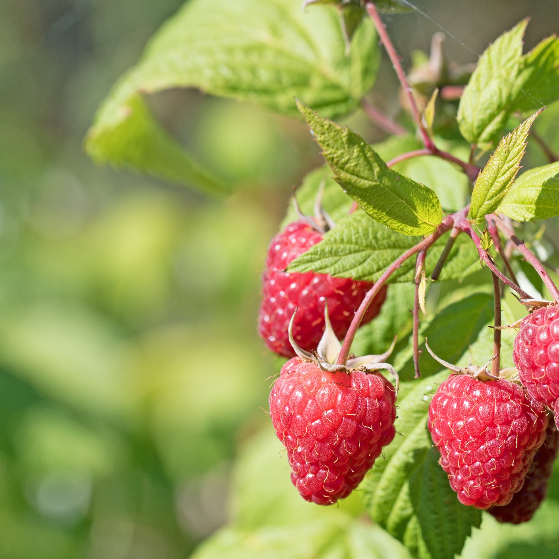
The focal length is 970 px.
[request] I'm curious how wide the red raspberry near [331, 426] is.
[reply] 1.9 centimeters
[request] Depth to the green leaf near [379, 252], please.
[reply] 15.8 centimeters
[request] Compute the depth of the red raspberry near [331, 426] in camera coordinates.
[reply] 15.6 centimeters
